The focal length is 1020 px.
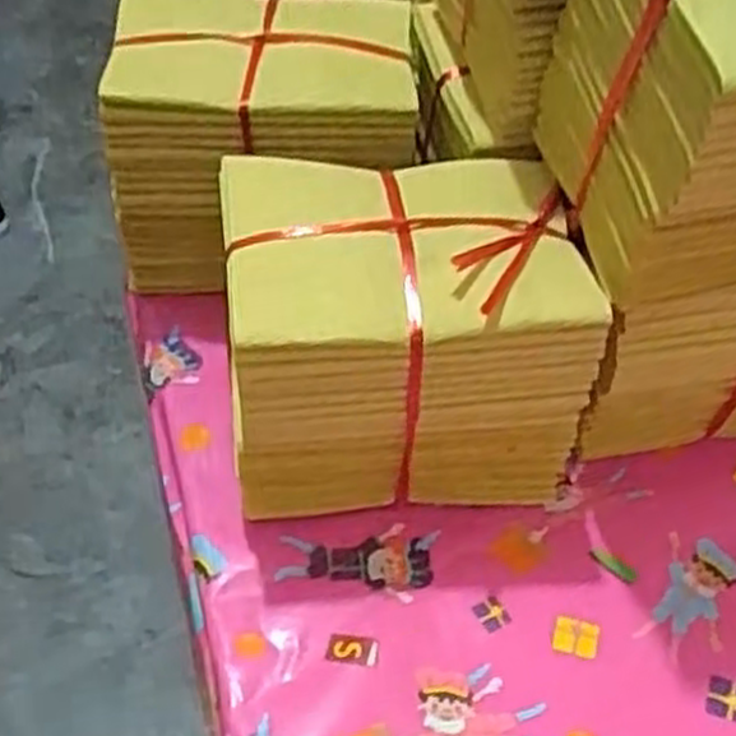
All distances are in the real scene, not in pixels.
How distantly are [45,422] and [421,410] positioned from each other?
3.828 ft

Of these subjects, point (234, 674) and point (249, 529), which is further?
point (249, 529)

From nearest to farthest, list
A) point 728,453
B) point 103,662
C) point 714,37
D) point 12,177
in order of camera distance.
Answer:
point 714,37 → point 728,453 → point 103,662 → point 12,177

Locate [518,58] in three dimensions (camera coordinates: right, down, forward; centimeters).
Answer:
(7.0, -14.4, 48.8)

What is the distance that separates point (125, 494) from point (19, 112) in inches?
41.69

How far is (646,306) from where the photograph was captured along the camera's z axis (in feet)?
1.45

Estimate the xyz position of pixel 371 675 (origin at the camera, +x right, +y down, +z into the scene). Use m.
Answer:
(0.002, 0.139, 0.452)

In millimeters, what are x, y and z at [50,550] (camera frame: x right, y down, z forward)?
(-428, 246, 1361)

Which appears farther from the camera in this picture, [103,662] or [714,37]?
[103,662]

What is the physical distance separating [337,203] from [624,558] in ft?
0.74

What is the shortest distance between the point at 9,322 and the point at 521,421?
131.5 centimetres

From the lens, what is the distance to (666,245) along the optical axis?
0.41 meters

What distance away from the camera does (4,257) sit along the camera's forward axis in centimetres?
173.0

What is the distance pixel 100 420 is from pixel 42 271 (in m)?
0.34

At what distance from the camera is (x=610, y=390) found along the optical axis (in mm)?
491

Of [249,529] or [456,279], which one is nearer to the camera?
[456,279]

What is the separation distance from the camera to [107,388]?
1.54m

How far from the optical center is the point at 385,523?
20.01 inches

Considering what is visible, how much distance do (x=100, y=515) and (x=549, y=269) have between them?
106.2cm

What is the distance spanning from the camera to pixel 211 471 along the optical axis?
528 mm

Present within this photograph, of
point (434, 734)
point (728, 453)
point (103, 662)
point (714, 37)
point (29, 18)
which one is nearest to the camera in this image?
point (714, 37)

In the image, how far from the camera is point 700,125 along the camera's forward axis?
35.6cm

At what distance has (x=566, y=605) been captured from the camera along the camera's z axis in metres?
0.48
